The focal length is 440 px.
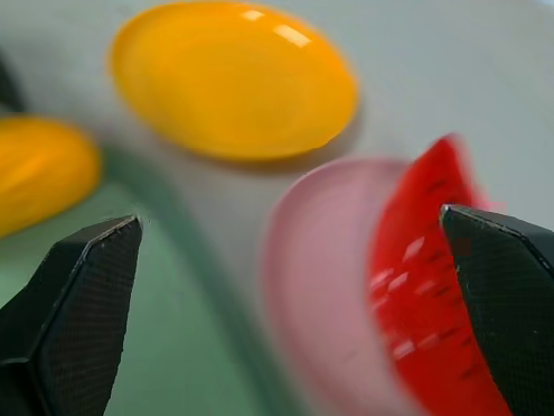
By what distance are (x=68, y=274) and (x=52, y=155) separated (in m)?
0.166

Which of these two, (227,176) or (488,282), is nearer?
(488,282)

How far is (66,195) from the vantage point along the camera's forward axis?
218 mm

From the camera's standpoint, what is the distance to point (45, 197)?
209 millimetres

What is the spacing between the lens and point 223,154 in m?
0.287

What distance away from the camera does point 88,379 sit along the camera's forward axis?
69mm

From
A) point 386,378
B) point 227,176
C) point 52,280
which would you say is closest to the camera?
point 52,280

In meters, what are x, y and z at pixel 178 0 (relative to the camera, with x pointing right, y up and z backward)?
(-0.093, 0.195, -0.407)

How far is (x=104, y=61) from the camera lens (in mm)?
331

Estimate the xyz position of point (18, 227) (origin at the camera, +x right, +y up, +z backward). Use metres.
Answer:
(-0.127, -0.009, -0.209)

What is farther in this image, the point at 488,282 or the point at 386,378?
the point at 386,378

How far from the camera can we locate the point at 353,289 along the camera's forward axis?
26.0 centimetres

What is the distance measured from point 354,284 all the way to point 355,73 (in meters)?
0.214

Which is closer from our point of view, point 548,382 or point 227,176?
point 548,382

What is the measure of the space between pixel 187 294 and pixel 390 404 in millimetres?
115

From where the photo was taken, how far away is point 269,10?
0.398m

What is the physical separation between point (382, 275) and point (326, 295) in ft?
0.115

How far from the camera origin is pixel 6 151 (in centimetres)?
19.7

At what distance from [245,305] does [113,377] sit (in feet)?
0.524

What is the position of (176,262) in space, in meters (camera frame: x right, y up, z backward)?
(-0.055, -0.030, -0.239)

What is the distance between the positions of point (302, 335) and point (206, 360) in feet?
0.170

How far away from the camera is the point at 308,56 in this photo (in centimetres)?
38.4

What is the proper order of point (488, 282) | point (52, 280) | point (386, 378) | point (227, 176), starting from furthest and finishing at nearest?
point (227, 176), point (386, 378), point (488, 282), point (52, 280)
